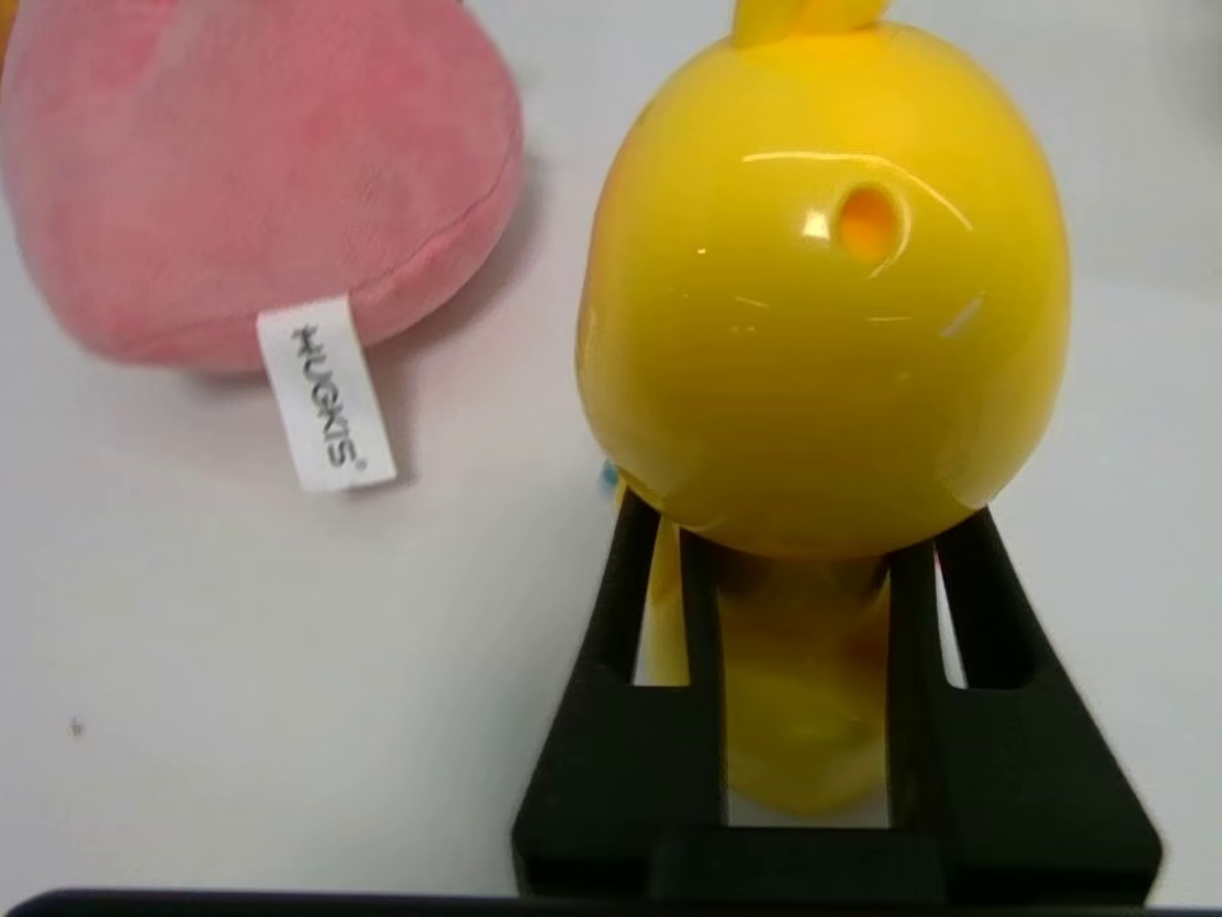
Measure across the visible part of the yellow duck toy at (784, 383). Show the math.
True size ≈ 4.8 cm
Endpoints: (583, 291), (1003, 484)
Size in the image = √((1003 - 583)² + (484 - 291)²) = 462 px
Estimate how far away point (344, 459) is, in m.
0.187
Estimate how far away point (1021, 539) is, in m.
0.181
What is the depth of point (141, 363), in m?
0.185
